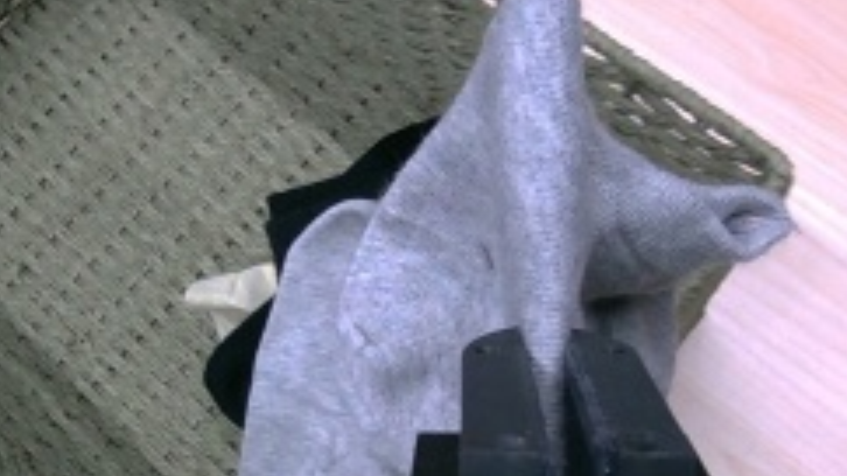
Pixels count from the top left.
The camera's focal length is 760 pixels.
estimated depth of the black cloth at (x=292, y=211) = 342 mm
